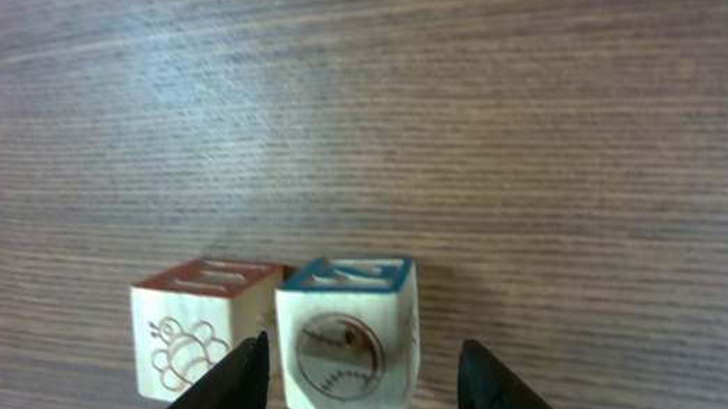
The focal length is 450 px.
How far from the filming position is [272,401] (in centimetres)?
14.3

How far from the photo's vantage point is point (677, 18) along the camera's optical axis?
10.2 cm

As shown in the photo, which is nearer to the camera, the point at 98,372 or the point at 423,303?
the point at 423,303

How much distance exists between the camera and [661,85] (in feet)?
0.342

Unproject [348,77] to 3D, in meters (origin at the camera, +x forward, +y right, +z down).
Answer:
(0.122, -0.004, -0.035)

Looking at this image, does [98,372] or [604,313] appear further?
[98,372]

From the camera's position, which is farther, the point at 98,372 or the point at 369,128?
the point at 98,372

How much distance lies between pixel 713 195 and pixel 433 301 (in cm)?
7.2

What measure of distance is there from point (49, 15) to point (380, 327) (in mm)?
144

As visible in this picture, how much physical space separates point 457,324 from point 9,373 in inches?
6.70

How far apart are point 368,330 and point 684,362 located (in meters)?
0.081

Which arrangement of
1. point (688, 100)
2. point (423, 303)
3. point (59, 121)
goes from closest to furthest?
point (688, 100)
point (423, 303)
point (59, 121)

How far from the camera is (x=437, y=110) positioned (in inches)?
4.63

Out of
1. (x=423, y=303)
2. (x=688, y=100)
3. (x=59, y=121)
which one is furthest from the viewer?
(x=59, y=121)

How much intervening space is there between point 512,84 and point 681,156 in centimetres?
4.3

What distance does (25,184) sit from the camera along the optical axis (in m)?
0.156

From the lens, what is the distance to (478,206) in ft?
0.390

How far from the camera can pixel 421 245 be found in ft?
0.407

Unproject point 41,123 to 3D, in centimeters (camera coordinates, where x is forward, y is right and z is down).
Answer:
(15.0, -10.9, -2.8)

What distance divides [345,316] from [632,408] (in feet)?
0.264

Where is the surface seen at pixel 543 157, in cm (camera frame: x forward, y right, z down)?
(11.3, 4.5, -1.2)

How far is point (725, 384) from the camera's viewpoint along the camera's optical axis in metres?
0.111

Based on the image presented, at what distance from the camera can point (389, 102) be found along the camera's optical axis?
4.73 inches
